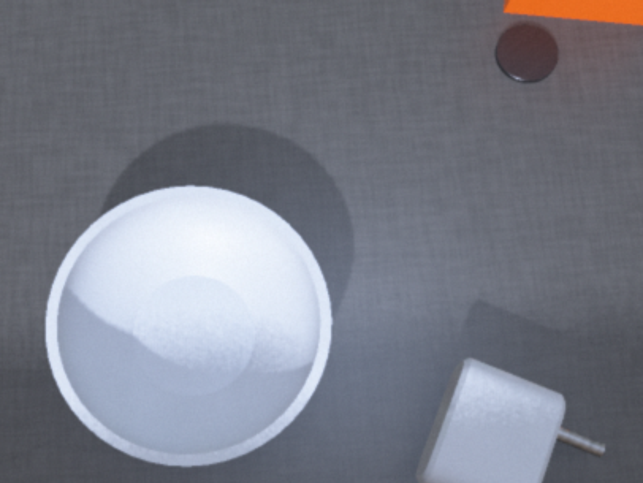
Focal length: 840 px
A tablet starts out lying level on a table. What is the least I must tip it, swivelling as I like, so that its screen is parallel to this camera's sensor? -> About 18°.
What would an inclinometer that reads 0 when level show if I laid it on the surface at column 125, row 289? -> About 29°.
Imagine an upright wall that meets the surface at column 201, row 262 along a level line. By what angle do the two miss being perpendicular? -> About 25°.
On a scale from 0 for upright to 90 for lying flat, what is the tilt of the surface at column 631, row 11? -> About 0°.
